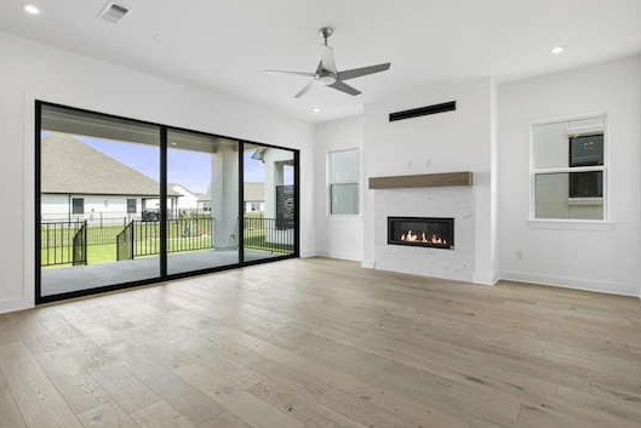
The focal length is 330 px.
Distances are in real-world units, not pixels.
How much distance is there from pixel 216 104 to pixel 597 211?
230 inches

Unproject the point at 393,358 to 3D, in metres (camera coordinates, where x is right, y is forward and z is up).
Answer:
(0.54, 2.47, -1.07)

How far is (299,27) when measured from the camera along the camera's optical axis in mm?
3336

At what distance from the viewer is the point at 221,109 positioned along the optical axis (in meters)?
5.47

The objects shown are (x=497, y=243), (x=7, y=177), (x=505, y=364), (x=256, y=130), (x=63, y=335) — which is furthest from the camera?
(x=256, y=130)

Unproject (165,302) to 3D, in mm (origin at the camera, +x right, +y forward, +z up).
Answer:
(-1815, 3822, -1031)

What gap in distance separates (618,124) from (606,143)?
0.26m

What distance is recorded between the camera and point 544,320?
10.8 ft

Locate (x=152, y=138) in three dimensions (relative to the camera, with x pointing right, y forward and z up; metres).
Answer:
(-2.58, 4.96, 1.15)

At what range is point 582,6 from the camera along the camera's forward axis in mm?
3040

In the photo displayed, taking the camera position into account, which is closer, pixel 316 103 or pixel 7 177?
pixel 7 177

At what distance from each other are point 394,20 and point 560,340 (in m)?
3.29

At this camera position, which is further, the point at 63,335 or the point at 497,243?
the point at 497,243

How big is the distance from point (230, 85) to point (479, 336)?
4.63m

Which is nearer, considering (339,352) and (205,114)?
(339,352)

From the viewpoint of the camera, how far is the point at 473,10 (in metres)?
3.08

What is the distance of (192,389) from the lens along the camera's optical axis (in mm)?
2038

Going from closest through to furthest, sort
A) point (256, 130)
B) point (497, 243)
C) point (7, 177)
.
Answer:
1. point (7, 177)
2. point (497, 243)
3. point (256, 130)

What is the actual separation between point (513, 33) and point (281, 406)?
414cm

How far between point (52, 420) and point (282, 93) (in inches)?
190

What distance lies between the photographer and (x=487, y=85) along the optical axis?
4725mm

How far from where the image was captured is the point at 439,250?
5206mm

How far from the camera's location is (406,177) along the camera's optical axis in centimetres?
535
